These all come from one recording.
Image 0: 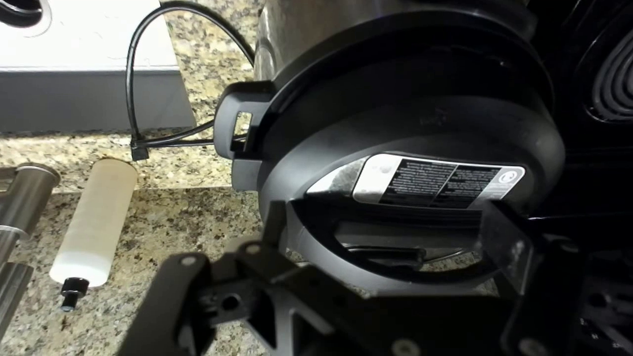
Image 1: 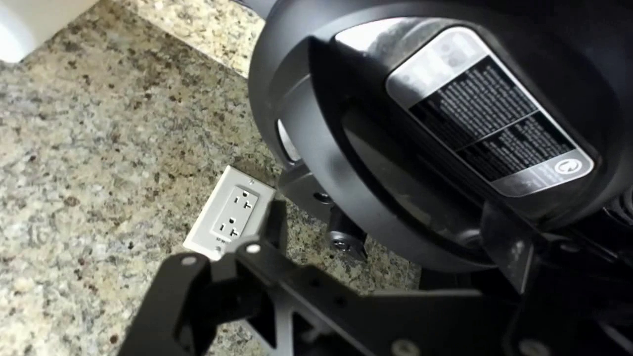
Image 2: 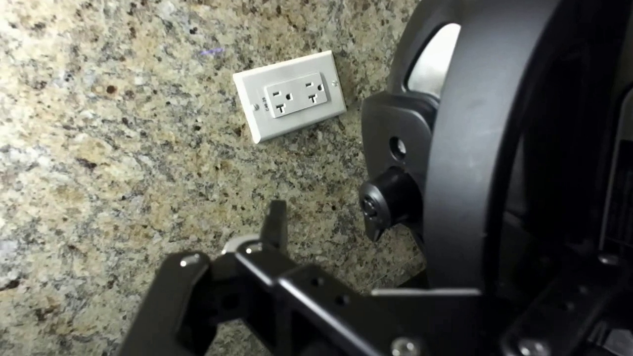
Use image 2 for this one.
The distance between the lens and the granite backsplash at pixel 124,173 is 32.2 cm.
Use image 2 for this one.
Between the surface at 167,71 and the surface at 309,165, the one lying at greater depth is the surface at 309,165.
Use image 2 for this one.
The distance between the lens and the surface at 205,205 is 36.0 cm.
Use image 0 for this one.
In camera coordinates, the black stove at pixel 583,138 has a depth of 44.9 cm.
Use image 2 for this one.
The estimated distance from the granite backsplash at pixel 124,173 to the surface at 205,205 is 7.8 cm.
